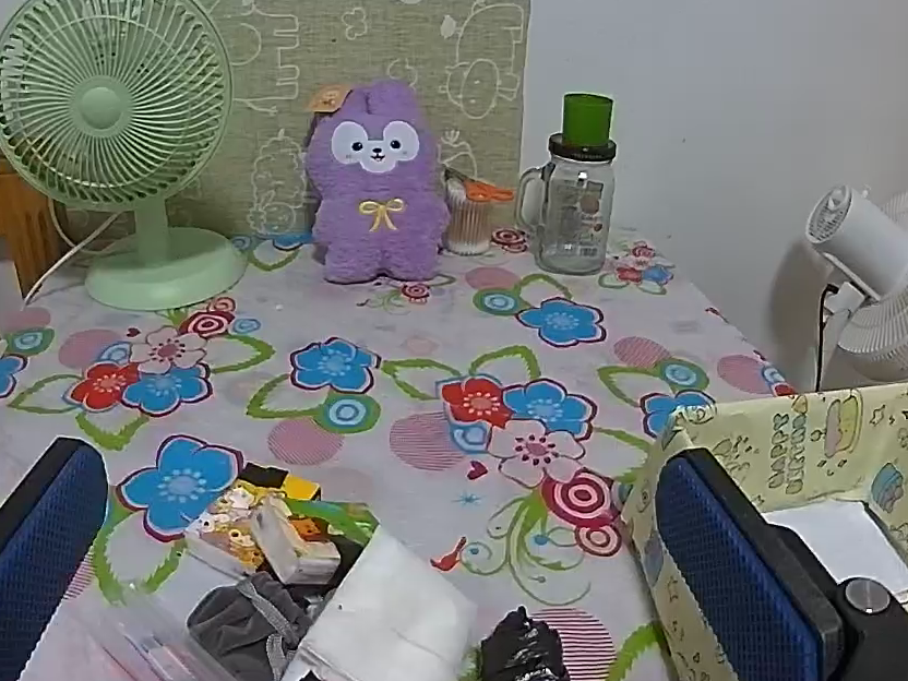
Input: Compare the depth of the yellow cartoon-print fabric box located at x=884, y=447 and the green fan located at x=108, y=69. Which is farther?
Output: green fan
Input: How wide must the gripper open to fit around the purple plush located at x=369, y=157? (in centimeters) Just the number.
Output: 12.4
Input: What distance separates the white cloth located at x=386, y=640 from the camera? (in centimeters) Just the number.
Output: 26.2
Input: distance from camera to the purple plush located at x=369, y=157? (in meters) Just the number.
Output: 0.680
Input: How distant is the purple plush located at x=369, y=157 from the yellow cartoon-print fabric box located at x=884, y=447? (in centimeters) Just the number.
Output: 53.4
